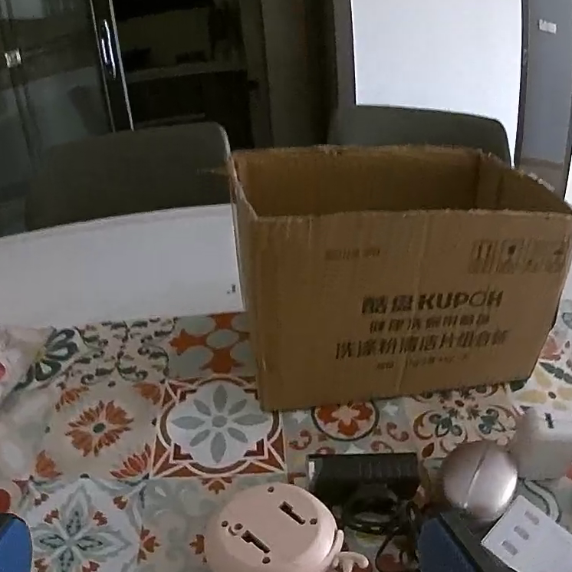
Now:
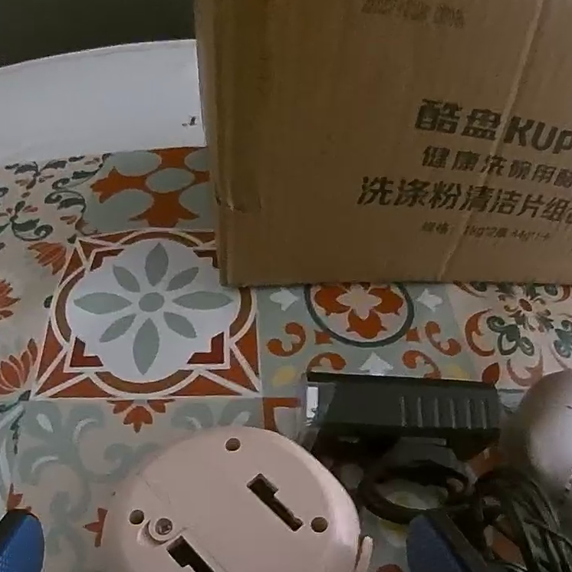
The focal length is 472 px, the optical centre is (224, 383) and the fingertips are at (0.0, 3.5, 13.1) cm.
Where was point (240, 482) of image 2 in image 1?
[275, 505]
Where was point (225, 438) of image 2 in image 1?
[267, 486]
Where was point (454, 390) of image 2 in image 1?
[391, 457]
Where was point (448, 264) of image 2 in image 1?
[400, 385]
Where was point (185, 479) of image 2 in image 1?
[247, 506]
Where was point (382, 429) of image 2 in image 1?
[348, 480]
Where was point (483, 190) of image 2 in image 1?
[411, 339]
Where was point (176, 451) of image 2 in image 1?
[242, 494]
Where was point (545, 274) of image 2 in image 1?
[474, 380]
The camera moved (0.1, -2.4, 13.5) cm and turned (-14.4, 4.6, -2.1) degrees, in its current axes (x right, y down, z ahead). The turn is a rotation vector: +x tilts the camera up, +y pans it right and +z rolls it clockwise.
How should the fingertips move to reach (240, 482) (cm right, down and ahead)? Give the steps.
Same point in image 1: (275, 505)
Lens distortion: small
Corrected for the turn = (275, 505) rotated by (14.4, -4.6, 2.1) degrees = (234, 384)
Parallax in y = 384 - 482 = -98 px
Pixels from centre = 384 - 383 = 1 px
Depth = (focal length * move down - pixels from centre * move ahead) / parallax = (472 * (-2.4) - 1 * 13.5) / (-98) = (-1132.8 - 13.5) / (-98) = -1146.3 / (-98) = 11.7 cm
Right of the camera = (x - centre x) * depth / focal length = (240 - 224) * 11.7 / 472 = 0.4 cm
Down from the camera = (y - centre y) * depth / focal length = (482 - 383) * 11.7 / 472 = 2.5 cm
Offset = (right, down, depth) - fingertips = (0.4, 2.5, 11.7) - (0.0, 3.5, 13.1) = (0.4, -1.0, -1.4) cm
If I closed now, would that point be between the fingertips? maybe
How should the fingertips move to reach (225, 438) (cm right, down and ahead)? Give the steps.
Same point in image 1: (267, 486)
Lens distortion: small
Corrected for the turn = (267, 486) rotated by (14.4, -4.6, 2.1) degrees = (227, 366)
Parallax in y = 366 - 438 = -72 px
Pixels from centre = 366 - 383 = -17 px
Depth = (focal length * move down - pixels from centre * move ahead) / parallax = (472 * (-2.4) - (-17) * 13.5) / (-72) = (-1132.8 - (-229.5)) / (-72) = -903.3 / (-72) = 12.5 cm
Right of the camera = (x - centre x) * depth / focal length = (225 - 224) * 12.5 / 472 = 0.0 cm
Down from the camera = (y - centre y) * depth / focal length = (438 - 383) * 12.5 / 472 = 1.5 cm
Offset = (right, down, depth) - fingertips = (0.0, 1.5, 12.5) - (0.0, 3.5, 13.1) = (0.0, -2.0, -0.6) cm
If I closed now, would that point be between the fingertips? no
